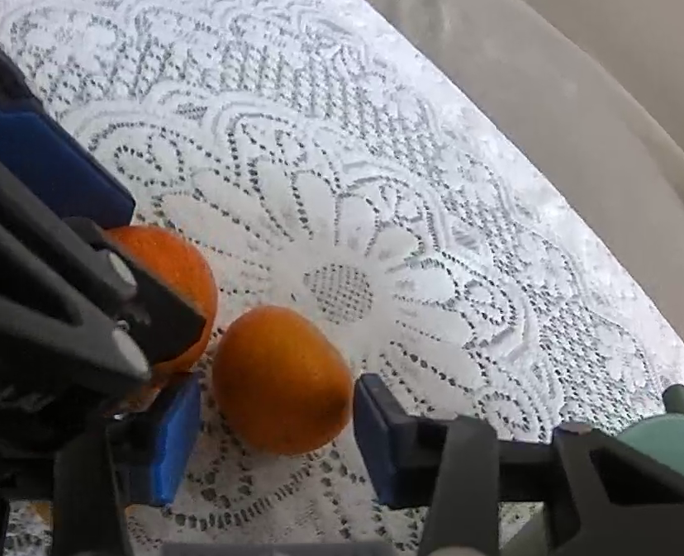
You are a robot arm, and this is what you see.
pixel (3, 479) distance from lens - 3.1 inches
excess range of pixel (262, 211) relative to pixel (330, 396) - 3.6 inches
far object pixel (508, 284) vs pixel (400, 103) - pixel (400, 103)
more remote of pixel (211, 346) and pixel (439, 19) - pixel (439, 19)
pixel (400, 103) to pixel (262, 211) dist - 7.4 inches
